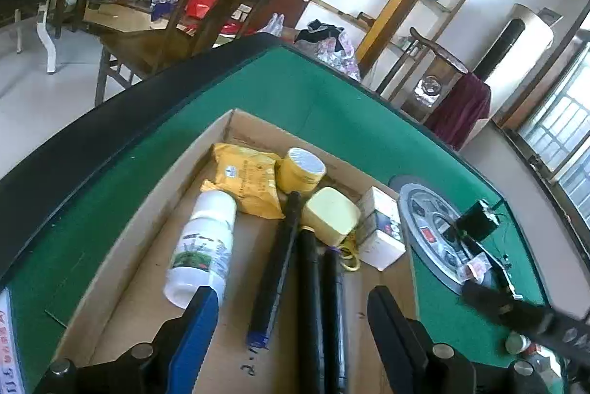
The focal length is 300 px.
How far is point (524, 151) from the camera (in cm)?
144.7
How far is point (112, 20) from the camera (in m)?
1.483
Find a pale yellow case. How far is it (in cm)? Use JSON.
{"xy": [333, 213], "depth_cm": 25.1}
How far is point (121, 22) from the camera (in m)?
1.499
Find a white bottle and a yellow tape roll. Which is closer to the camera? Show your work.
White bottle: pixel (204, 247), depth ≈ 15.6 cm
Yellow tape roll: pixel (301, 169), depth ≈ 25.3 cm
Compare the depths: 15.6 < 25.3
Answer: white bottle
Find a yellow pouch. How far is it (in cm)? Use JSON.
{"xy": [248, 179], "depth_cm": 21.7}
